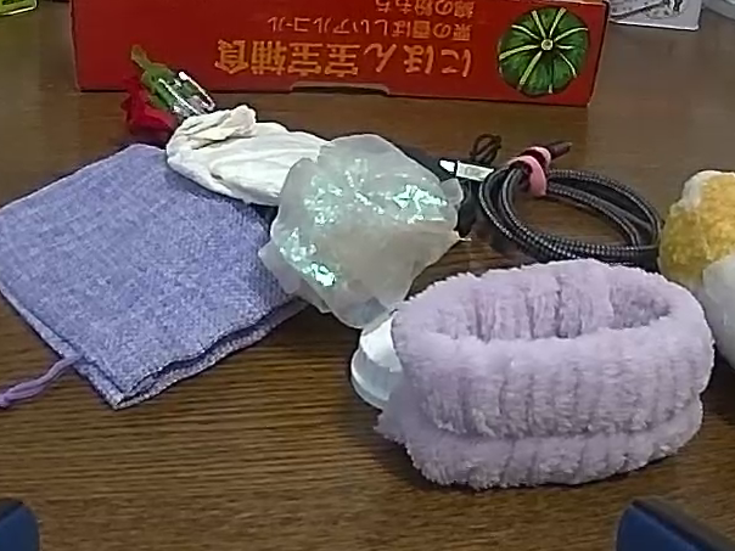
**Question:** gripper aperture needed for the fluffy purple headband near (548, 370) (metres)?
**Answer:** 0.064 metres

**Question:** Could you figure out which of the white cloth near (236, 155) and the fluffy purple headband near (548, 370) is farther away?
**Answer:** the white cloth

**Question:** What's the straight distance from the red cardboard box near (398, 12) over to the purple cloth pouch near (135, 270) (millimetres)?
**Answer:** 266 millimetres

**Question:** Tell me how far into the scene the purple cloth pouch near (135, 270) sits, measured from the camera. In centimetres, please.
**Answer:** 32.8 centimetres

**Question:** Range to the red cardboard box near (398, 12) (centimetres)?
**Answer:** 51.5 centimetres

